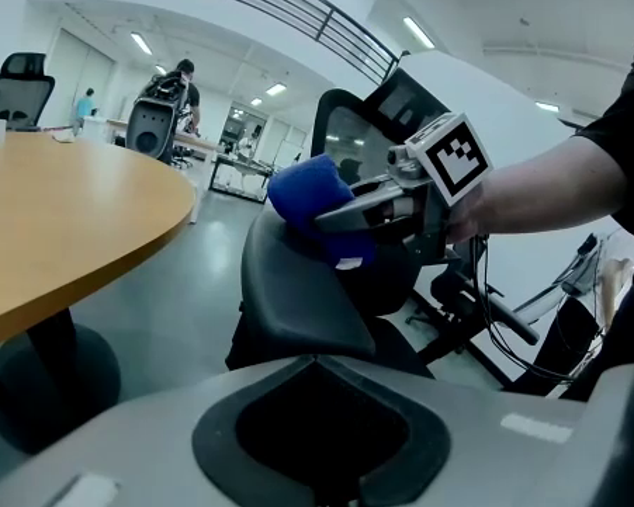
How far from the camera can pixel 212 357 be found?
0.863 metres

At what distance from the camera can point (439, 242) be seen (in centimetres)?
22.6

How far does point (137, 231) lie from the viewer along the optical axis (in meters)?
0.216

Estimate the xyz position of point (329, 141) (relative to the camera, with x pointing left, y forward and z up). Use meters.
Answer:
(-0.031, 0.477, 0.272)

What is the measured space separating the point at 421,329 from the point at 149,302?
2.175m

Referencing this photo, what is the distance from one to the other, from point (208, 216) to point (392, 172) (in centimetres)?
241.0

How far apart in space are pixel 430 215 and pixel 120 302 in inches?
51.51

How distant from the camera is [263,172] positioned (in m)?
3.383

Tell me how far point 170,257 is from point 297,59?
3.402 meters

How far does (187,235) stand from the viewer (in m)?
1.695

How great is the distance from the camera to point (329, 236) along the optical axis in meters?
0.237

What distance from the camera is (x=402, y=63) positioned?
9.880ft

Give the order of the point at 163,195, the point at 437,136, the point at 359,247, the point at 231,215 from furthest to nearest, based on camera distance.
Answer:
the point at 231,215, the point at 163,195, the point at 359,247, the point at 437,136

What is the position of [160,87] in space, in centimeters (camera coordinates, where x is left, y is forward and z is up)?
(102.2, 98.3, 110.1)

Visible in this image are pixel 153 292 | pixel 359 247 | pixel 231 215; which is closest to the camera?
pixel 359 247

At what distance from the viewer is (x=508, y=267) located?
5.548ft

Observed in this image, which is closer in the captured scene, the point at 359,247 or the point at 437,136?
the point at 437,136

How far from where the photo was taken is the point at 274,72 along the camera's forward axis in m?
3.179

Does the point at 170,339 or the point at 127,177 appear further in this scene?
the point at 170,339

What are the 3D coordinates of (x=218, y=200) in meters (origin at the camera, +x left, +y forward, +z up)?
(1.448, 2.905, 0.792)

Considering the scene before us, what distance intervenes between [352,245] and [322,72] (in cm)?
390.5

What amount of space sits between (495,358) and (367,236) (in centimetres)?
243.5
